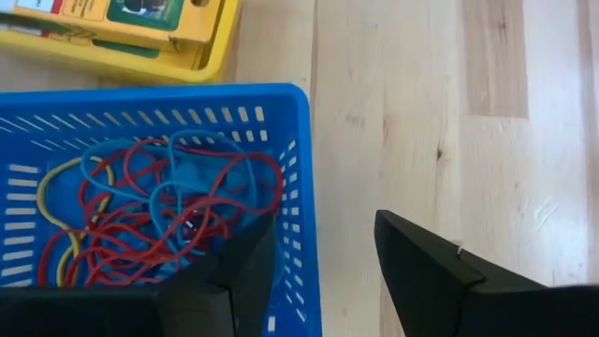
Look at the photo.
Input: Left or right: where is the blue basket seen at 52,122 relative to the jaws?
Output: left
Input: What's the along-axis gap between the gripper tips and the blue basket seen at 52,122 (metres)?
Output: 0.030
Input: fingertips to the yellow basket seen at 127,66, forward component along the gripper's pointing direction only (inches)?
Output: 1.6
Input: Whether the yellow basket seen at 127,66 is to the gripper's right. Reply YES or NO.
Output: NO
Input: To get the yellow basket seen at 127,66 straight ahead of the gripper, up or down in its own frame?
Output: up
